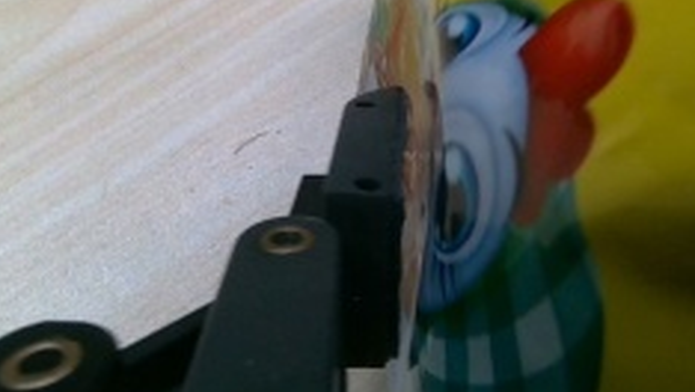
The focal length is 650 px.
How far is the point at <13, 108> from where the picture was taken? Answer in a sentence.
I'd say 5.8 inches.
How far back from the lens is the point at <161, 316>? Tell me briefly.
Close to 5.2 inches.
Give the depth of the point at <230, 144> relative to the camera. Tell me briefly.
About 5.9 inches from the camera.
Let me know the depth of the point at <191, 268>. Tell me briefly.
Roughly 5.3 inches from the viewpoint.
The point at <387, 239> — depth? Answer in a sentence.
I'd estimate 3.5 inches.
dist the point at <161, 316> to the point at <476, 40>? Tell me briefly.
Somewhere around 3.6 inches.
